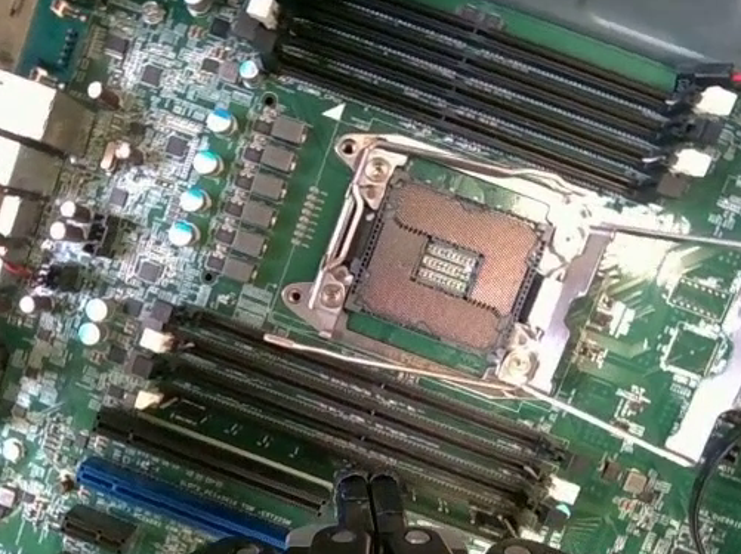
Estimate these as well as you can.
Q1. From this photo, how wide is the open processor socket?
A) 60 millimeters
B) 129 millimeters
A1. A)

